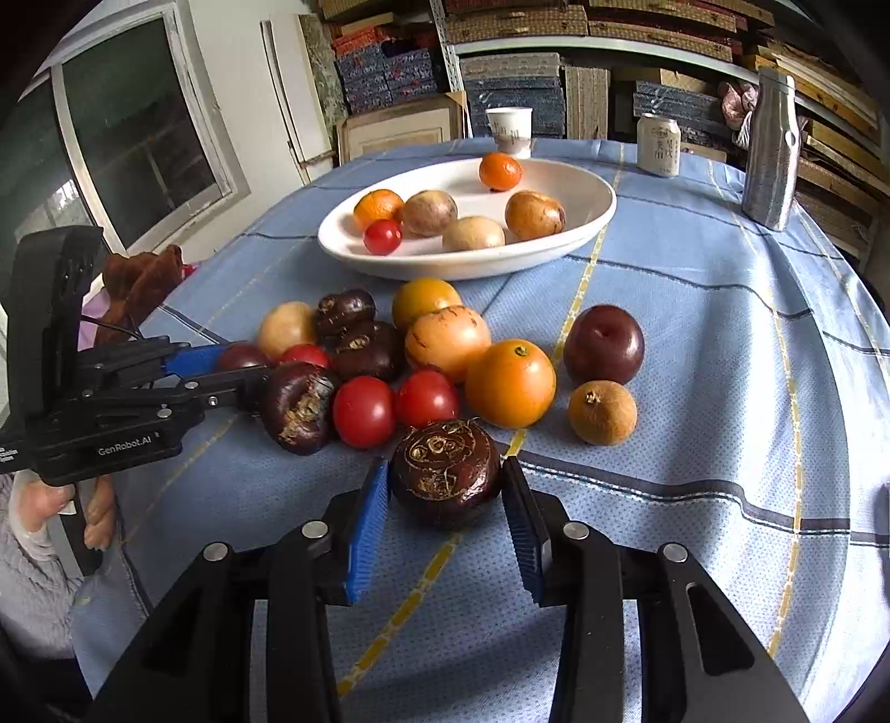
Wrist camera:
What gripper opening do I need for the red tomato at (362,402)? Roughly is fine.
Something like 3 centimetres.
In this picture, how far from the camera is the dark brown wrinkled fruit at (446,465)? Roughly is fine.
It's roughly 11 centimetres from the lens.
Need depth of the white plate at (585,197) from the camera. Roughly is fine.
Estimated at 26 centimetres.
